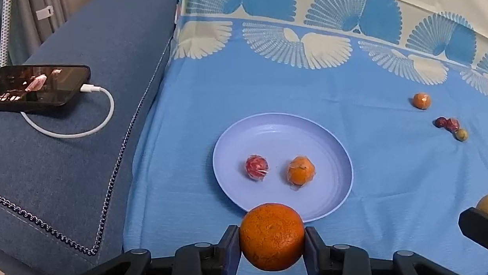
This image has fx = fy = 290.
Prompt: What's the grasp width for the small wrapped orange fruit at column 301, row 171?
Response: I'd put it at 0.041 m.

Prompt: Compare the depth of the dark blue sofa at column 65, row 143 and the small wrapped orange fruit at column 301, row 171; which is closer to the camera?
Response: The dark blue sofa is the nearer one.

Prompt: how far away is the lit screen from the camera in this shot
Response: About 0.238 m from the camera.

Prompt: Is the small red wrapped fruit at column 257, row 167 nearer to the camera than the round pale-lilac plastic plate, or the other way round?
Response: Closer: the small red wrapped fruit

